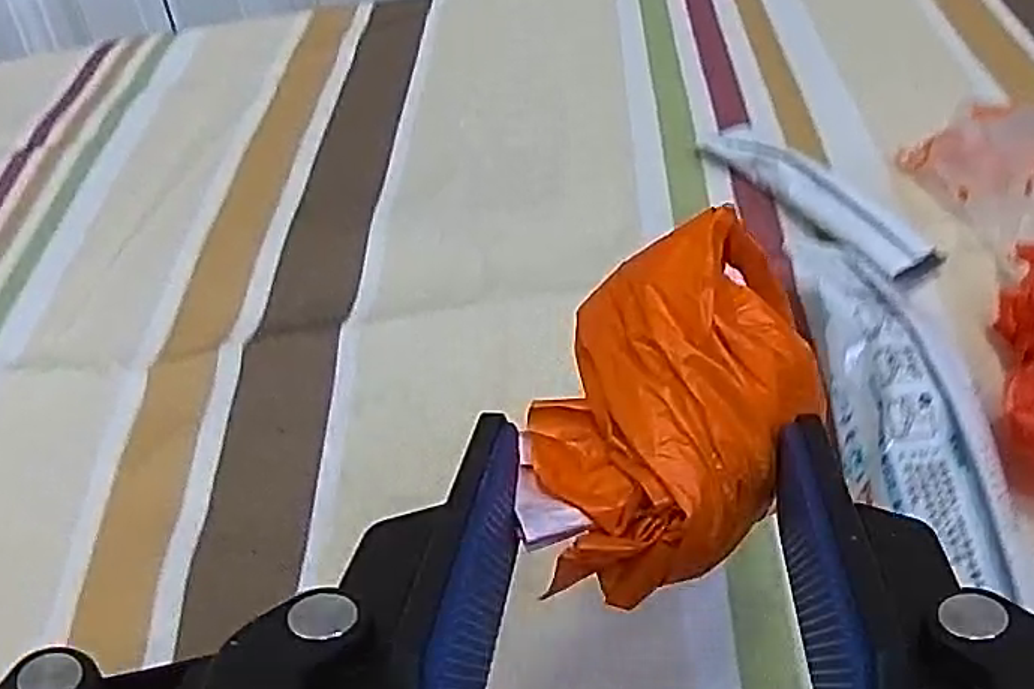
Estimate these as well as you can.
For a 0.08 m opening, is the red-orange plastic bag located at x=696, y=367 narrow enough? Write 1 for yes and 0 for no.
1

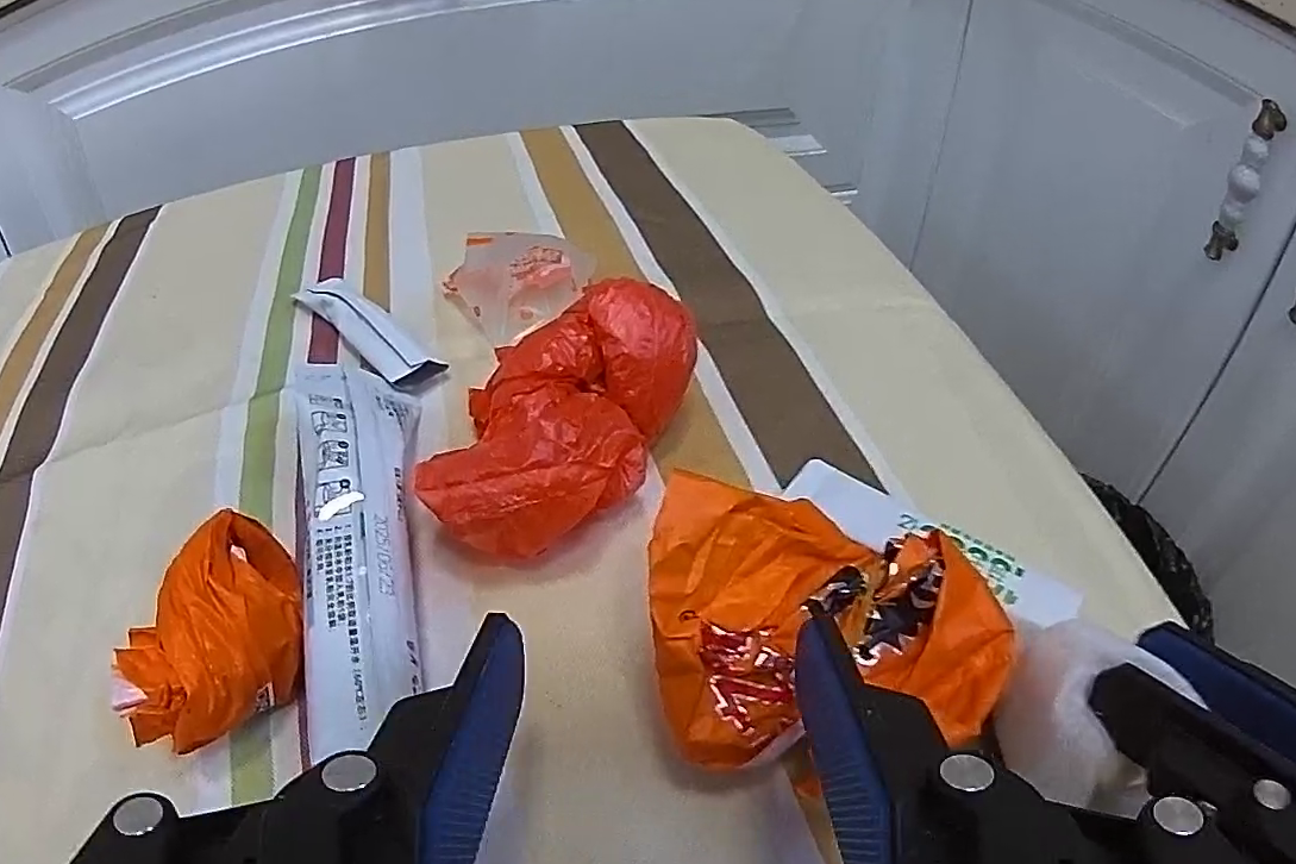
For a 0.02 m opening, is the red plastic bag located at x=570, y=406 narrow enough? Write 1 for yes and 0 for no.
0

